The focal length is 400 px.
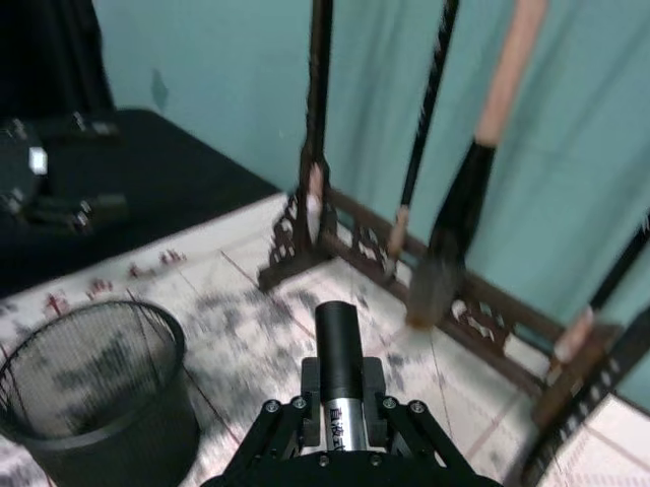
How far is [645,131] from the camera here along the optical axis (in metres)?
0.251

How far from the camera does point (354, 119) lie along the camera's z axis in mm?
417

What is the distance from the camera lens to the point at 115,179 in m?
0.475

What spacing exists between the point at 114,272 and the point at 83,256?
1.60 inches

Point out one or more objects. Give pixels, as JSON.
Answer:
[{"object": "water-based marker", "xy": [339, 350]}]

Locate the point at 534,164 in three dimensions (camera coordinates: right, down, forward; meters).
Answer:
(0.163, -0.061, 0.305)

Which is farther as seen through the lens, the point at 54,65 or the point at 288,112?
the point at 54,65

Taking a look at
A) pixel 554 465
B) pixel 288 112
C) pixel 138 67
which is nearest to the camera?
pixel 554 465

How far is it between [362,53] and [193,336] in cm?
29.6

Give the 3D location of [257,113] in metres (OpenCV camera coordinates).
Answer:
(-0.086, -0.173, 0.528)

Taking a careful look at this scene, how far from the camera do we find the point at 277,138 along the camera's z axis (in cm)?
51.9

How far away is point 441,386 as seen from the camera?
0.289 meters

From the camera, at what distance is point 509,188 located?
0.327 m

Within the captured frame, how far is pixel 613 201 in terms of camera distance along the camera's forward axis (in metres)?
0.278

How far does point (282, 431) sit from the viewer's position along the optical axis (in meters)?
0.132

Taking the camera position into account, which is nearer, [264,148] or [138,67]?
[264,148]

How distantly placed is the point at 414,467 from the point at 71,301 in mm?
319

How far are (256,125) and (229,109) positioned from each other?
62 mm
